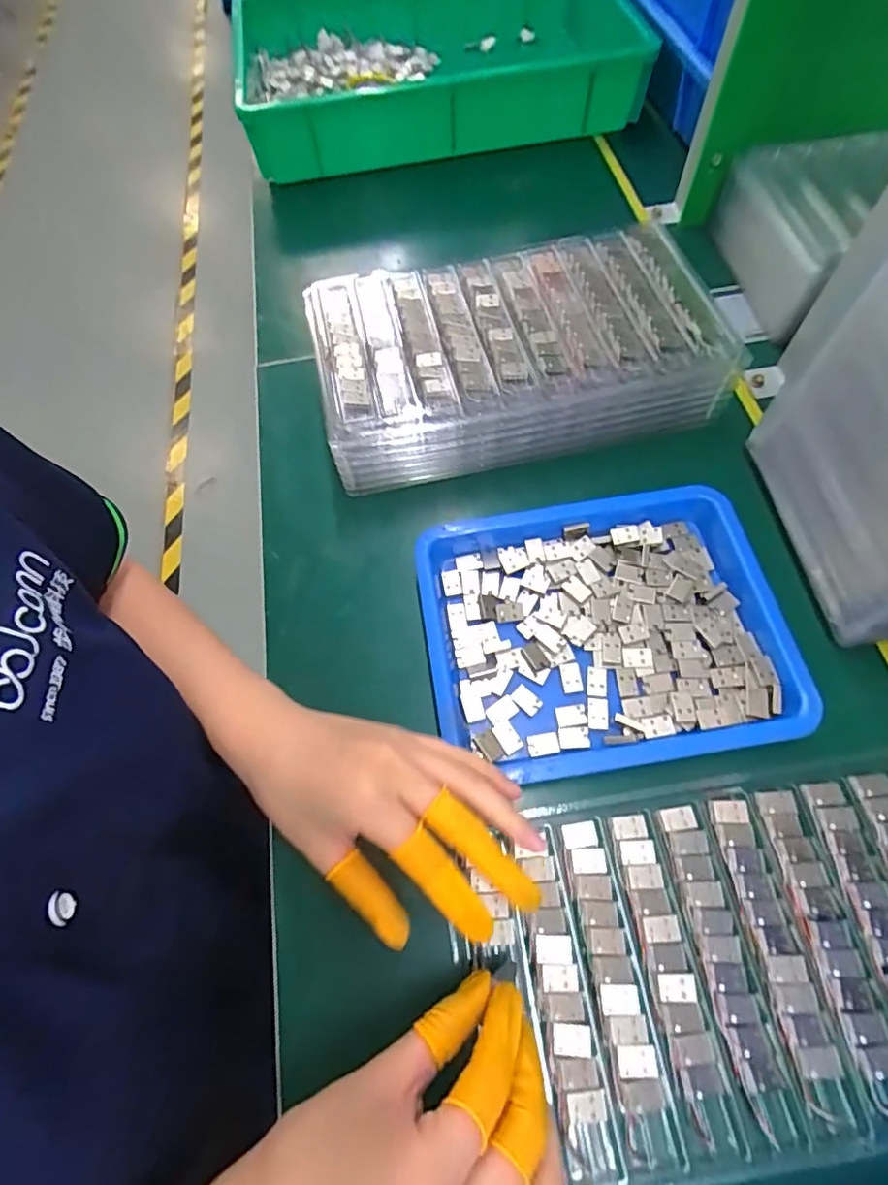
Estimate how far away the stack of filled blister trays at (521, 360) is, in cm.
42.8
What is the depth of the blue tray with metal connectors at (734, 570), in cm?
34.8
